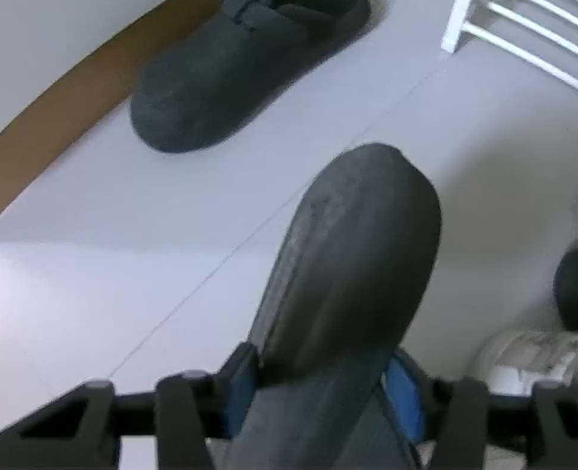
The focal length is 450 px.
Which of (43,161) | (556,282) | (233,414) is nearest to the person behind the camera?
(233,414)

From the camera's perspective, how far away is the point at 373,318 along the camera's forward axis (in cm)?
11.8

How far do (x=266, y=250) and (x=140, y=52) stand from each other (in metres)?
0.248

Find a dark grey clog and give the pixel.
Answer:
(349, 273)

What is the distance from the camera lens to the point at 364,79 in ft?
1.428

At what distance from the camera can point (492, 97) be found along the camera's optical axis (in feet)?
1.364

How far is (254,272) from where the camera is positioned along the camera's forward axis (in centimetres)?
36.0

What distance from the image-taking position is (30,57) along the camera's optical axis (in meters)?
0.314

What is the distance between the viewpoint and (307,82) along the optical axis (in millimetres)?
438

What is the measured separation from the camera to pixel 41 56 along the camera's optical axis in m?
0.322

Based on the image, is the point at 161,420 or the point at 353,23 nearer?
the point at 161,420

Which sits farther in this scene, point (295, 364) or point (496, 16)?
point (496, 16)

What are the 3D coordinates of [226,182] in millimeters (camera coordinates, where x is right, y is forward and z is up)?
(-57, 398, 48)

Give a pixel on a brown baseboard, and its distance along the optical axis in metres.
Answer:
(107, 67), 0.394 metres

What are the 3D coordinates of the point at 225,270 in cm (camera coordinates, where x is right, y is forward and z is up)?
(-5.3, 36.4, -2.9)

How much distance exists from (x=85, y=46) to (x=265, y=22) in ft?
0.553

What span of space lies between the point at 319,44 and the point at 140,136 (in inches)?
7.90

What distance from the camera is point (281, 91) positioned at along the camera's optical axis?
43.6 centimetres

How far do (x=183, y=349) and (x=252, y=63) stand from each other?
259 millimetres
